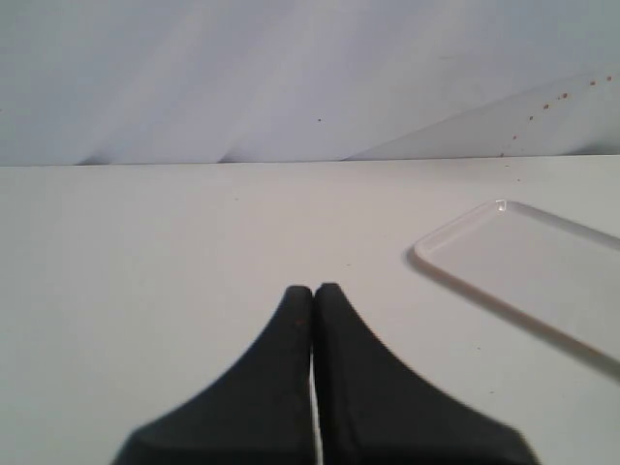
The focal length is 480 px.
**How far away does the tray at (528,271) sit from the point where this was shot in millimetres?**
Around 461 mm

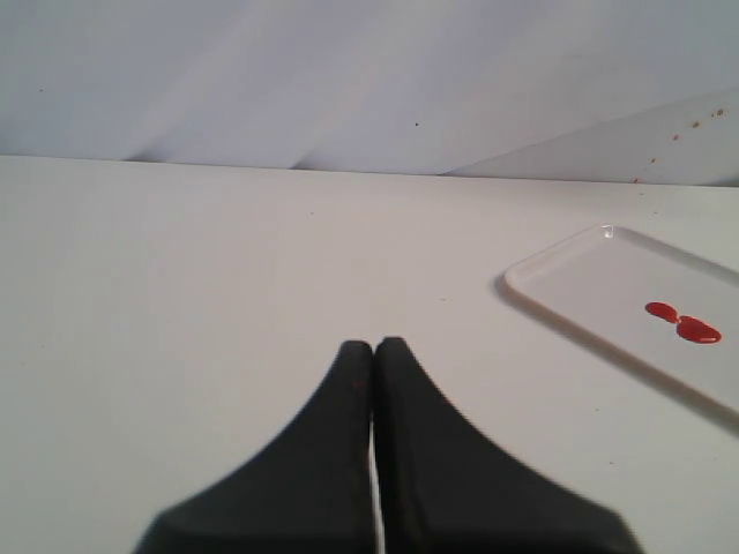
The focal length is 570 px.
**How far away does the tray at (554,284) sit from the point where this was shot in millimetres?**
Around 496 mm

